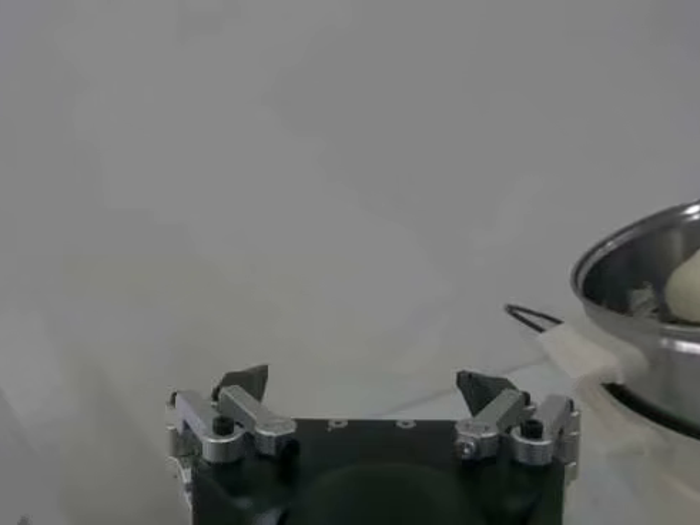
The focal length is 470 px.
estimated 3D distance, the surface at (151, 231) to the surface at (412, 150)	38.8 cm
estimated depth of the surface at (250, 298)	69.3 cm
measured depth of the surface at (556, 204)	65.1 cm
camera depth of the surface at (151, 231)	67.3 cm
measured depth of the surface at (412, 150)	64.1 cm
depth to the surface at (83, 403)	72.6 cm
